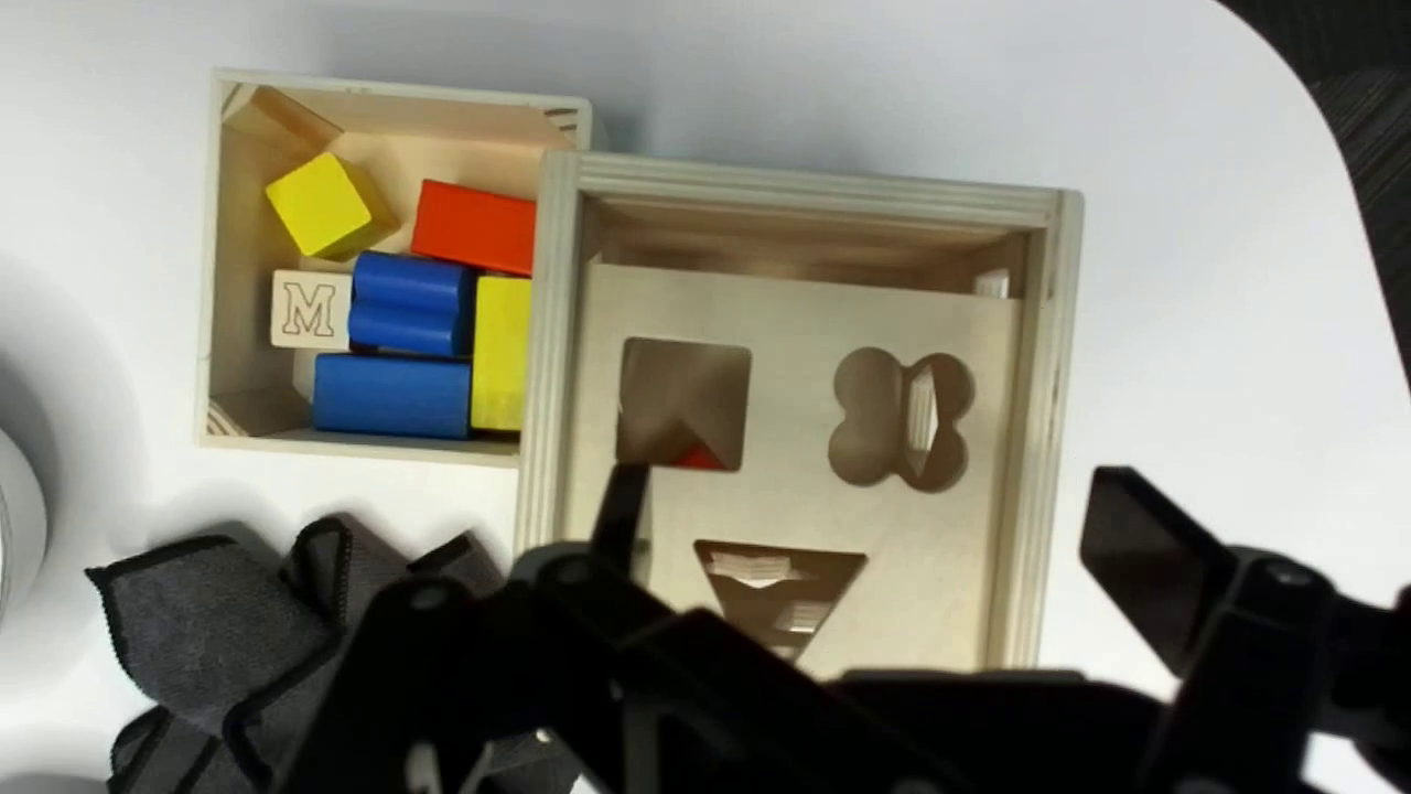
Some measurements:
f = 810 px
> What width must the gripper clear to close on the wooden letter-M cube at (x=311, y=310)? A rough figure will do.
1 in
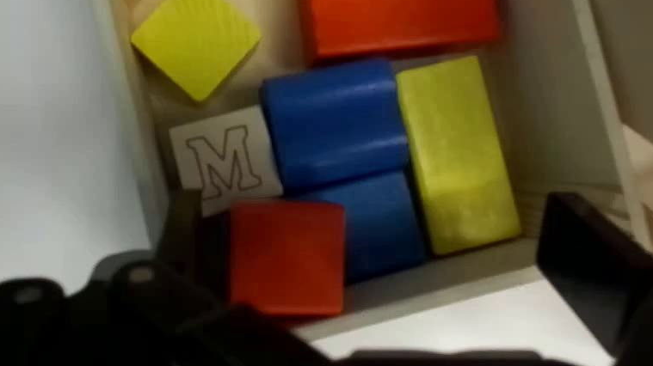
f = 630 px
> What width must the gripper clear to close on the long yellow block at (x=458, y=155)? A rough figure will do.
1 in
